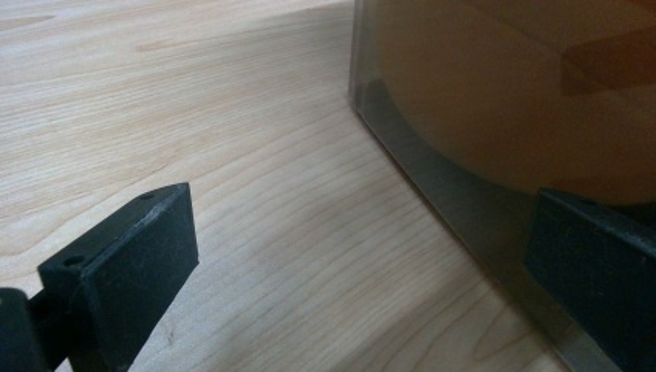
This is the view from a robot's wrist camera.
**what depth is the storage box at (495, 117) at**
0.095 meters.

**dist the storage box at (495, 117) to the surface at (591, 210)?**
0.034 meters.

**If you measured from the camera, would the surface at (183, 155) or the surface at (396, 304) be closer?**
The surface at (396, 304).

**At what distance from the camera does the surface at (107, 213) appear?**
0.135 meters.

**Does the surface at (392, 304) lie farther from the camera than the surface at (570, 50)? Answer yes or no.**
Yes.

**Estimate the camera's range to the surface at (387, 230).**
0.144 meters.

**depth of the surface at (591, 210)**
0.075 meters.

